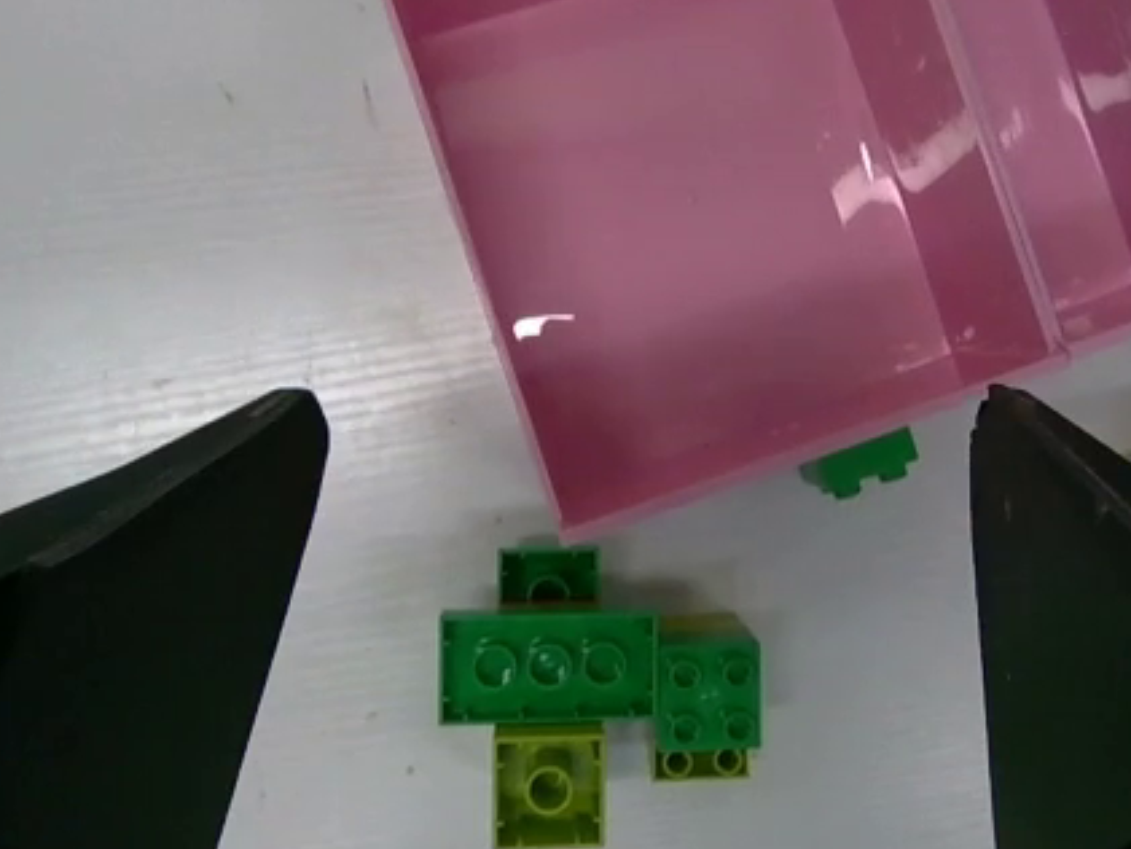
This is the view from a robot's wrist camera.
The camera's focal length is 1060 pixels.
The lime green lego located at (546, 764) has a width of 1.2 inches.
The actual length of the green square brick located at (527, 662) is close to 2.4 inches.
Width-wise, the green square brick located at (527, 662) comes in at 1.3 inches.
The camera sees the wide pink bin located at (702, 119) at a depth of 14.3 inches.
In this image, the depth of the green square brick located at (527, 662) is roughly 12.0 inches.
